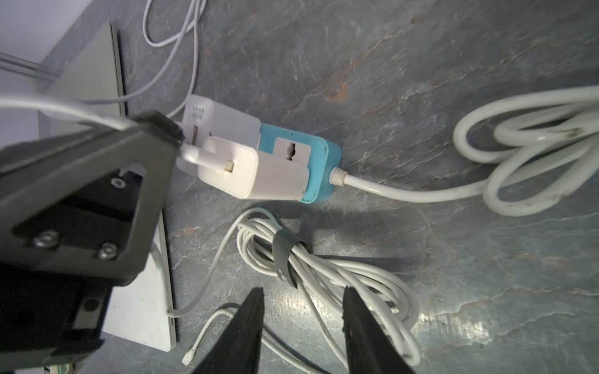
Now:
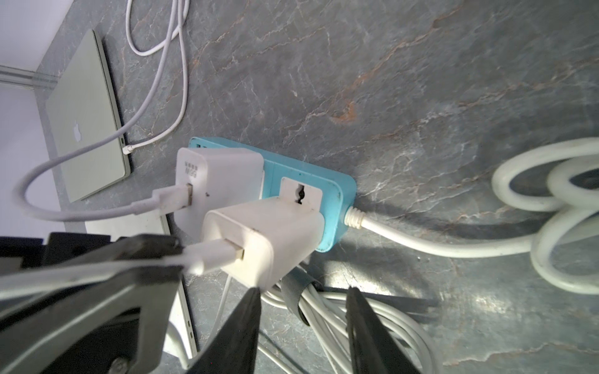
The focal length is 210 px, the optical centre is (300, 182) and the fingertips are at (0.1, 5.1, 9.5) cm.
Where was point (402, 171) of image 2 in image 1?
[385, 141]
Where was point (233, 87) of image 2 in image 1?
[239, 73]
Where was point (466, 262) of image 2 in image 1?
[439, 219]
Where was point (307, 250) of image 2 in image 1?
[293, 195]
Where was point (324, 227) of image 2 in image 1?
[309, 178]
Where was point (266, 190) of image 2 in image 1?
[261, 149]
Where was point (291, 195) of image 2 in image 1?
[283, 153]
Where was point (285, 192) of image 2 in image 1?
[278, 151]
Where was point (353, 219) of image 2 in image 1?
[337, 176]
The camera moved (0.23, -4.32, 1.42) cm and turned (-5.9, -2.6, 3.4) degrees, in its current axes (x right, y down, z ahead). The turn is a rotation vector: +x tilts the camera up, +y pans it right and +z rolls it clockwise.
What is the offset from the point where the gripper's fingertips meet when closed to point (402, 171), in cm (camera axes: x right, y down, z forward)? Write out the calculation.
Match in image 1: (385, 141)
Lens distortion: small
Without the rotation = (385, 141) rotated by (5.9, 2.6, -3.4) degrees = (395, 111)
Parallax in y = 111 − 171 = -60 px
Pixels from centre = 111 − 182 = -71 px
Depth = (focal length × move down − pixels from centre × move ahead) / parallax = (210 × (-4.32) − (-71) × 1.42) / (-60) = (-907.2 − (-100.82)) / (-60) = -806.38 / (-60) = 13.4 cm
Right of the camera = (x − centre x) × depth / focal length = (402 − 300) × 13.4 / 210 = 6.5 cm
Down from the camera = (y − centre y) × depth / focal length = (171 − 182) × 13.4 / 210 = -0.7 cm
From the fingertips = (right, down, depth) − fingertips = (6.5, -0.7, 13.4) − (0.1, 5.1, 9.5) = (6.4, -5.8, 3.9) cm
Would closing now pinch that exact spot? no
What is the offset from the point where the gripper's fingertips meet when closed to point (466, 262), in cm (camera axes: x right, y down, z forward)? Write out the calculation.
Match in image 1: (439, 219)
Lens distortion: small
Without the rotation = (439, 219) rotated by (5.9, 2.6, -3.4) degrees = (453, 189)
Parallax in y = 189 − 262 = -73 px
Pixels from centre = 189 − 182 = 7 px
Depth = (focal length × move down − pixels from centre × move ahead) / parallax = (210 × (-4.32) − 7 × 1.42) / (-73) = (-907.2 − 9.94) / (-73) = -917.14 / (-73) = 12.6 cm
Right of the camera ≈ 10.0 cm
Down from the camera ≈ 4.5 cm
From the fingertips = (right, down, depth) − fingertips = (10.0, 4.5, 12.6) − (0.1, 5.1, 9.5) = (9.9, -0.6, 3.1) cm
Would closing now pinch that exact spot? no
